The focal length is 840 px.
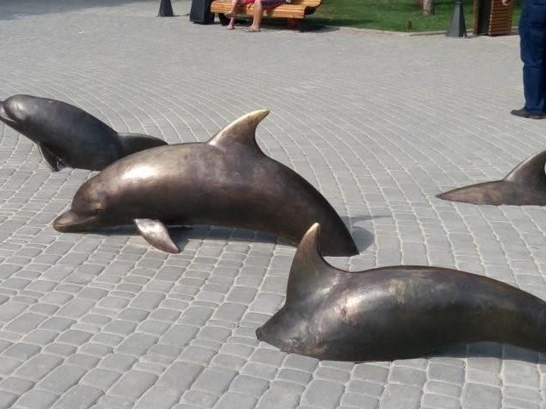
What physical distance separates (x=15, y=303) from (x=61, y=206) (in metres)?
1.64

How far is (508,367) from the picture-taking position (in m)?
3.97

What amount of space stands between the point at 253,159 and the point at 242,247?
2.11 feet

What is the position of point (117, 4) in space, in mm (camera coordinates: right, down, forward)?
(-4106, -5313, 21884)

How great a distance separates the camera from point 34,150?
294 inches

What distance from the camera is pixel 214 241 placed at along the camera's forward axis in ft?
17.8

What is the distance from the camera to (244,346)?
407 centimetres

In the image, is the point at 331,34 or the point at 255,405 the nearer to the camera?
the point at 255,405

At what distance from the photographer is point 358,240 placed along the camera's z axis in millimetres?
5450

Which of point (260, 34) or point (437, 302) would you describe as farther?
point (260, 34)

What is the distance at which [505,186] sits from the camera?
20.6 feet

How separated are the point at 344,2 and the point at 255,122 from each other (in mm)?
18399

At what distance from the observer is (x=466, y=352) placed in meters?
4.09

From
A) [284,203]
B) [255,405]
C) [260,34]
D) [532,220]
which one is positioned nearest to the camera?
[255,405]

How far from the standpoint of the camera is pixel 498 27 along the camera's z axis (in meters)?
15.7

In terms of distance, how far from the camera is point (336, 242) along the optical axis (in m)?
5.13

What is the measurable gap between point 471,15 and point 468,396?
16.1 m

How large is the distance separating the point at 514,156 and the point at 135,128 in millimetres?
3536

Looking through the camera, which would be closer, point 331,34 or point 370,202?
point 370,202

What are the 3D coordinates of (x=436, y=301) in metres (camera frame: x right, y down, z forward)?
(0.72, 0.43, 3.86)

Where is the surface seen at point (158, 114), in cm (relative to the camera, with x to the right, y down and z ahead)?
(-121, -96, 887)

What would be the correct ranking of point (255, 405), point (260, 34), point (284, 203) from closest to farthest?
point (255, 405)
point (284, 203)
point (260, 34)

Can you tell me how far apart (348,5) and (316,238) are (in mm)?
18311
